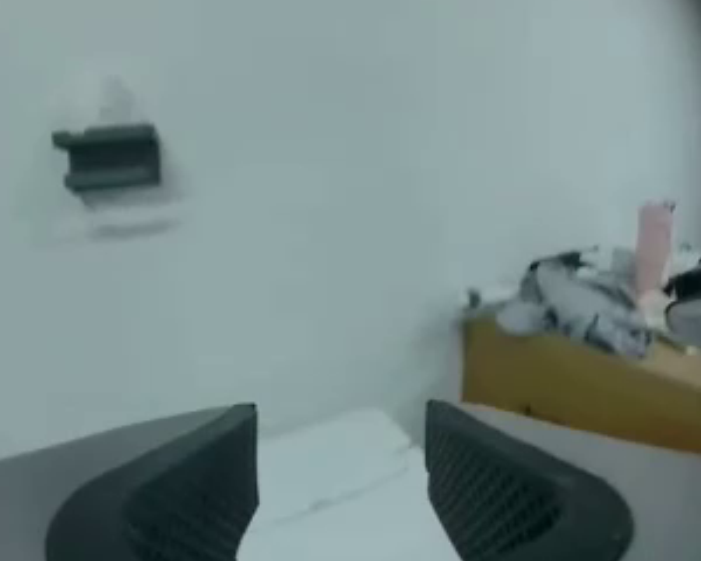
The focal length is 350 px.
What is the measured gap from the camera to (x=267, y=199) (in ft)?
2.295

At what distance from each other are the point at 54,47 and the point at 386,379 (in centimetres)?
106.5

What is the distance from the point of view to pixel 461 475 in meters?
0.084

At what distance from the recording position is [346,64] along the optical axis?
2.280ft

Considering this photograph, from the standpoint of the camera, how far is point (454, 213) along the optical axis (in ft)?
2.962

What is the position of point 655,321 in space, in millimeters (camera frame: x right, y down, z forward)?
(695, 111, 669)

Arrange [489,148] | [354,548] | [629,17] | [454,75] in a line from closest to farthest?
[354,548]
[454,75]
[489,148]
[629,17]

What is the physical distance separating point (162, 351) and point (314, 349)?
1.097 feet

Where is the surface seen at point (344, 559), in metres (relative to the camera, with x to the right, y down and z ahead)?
(-0.007, 0.414, 0.458)

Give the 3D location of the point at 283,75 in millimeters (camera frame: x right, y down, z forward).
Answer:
(-139, -424, 649)

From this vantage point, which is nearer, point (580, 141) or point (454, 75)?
point (454, 75)

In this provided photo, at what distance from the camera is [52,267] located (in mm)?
557

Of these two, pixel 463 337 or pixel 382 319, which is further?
pixel 463 337

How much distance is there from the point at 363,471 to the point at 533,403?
17.58 inches

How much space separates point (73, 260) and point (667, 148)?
97.64 inches

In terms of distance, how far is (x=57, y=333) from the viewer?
58.4 centimetres

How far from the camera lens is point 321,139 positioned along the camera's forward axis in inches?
28.10

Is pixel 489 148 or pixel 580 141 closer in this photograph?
pixel 489 148

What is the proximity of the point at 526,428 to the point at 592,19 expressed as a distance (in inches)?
66.41

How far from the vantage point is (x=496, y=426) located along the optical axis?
0.263ft

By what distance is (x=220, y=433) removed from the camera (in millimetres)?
79

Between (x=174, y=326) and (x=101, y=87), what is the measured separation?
1.546ft

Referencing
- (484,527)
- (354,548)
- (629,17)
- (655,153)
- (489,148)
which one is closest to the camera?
(484,527)
